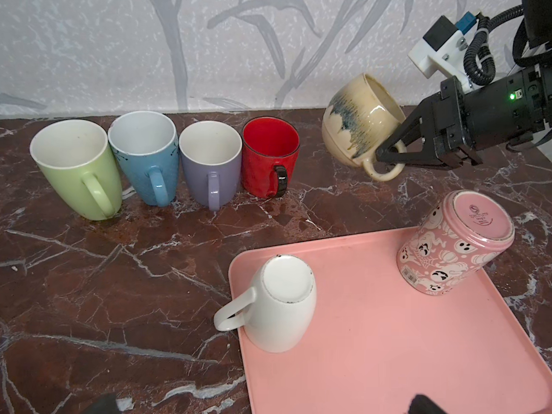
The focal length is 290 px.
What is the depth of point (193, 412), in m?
0.303
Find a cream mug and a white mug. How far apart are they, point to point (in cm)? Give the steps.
Cream mug: at (363, 115), depth ≈ 34.9 cm
White mug: at (273, 308), depth ≈ 27.1 cm
Offset in the image plane ≈ 23.4 cm
Depth offset = 34.9 - 27.1 = 7.8 cm
Total distance = √(offset in the image plane² + depth offset²) = √(23.4² + 7.8²) = 24.7 cm
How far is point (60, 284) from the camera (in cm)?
35.5
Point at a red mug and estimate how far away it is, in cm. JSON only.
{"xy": [270, 134], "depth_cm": 45.8}
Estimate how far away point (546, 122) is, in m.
0.260
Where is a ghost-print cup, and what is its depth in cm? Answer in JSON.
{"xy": [463, 235], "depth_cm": 32.6}
